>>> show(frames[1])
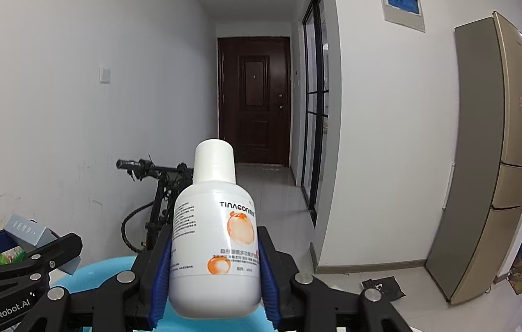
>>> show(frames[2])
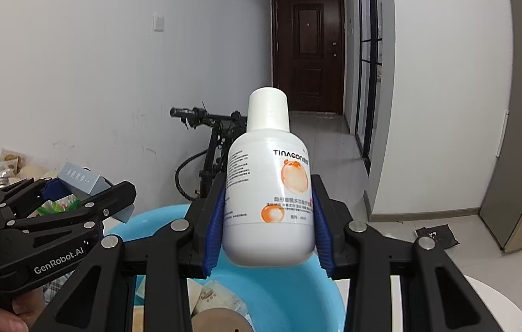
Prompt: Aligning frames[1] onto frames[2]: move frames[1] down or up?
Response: Up

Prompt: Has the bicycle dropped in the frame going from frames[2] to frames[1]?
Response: Yes

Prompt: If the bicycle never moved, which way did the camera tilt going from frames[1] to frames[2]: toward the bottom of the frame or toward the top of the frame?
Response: Toward the bottom of the frame

